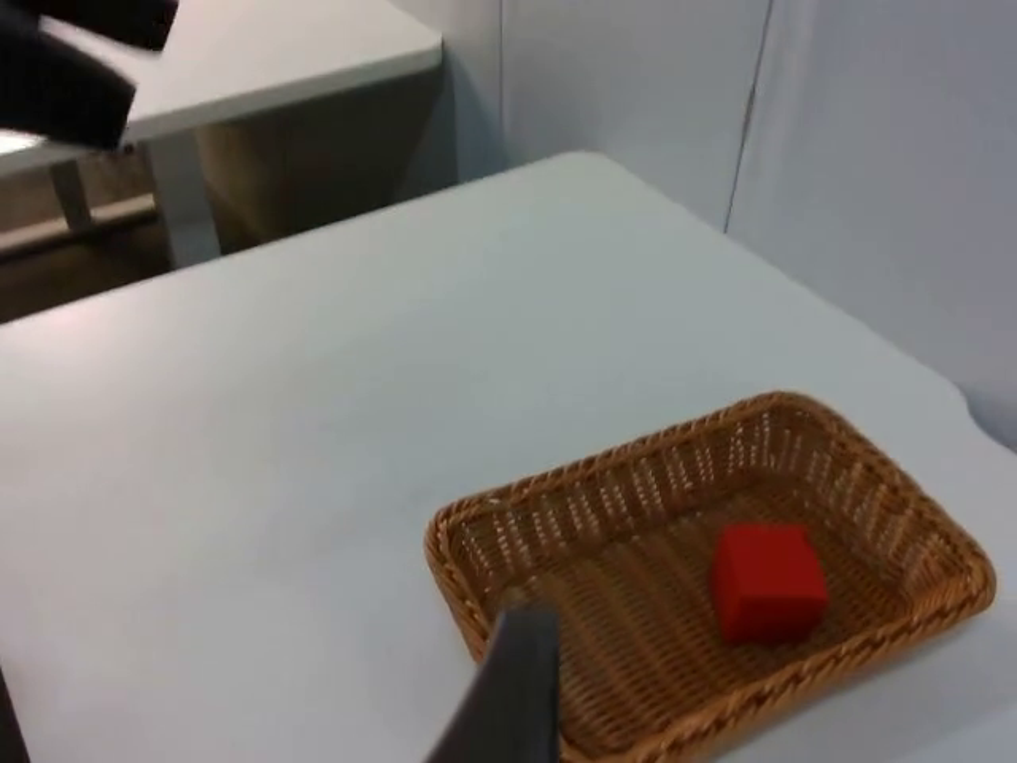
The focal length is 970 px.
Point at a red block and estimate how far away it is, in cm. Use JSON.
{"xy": [771, 600], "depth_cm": 53.6}
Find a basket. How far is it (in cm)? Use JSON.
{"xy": [601, 539], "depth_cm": 62.5}
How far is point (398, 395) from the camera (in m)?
0.748
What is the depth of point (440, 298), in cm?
84.6
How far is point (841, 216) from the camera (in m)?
0.809
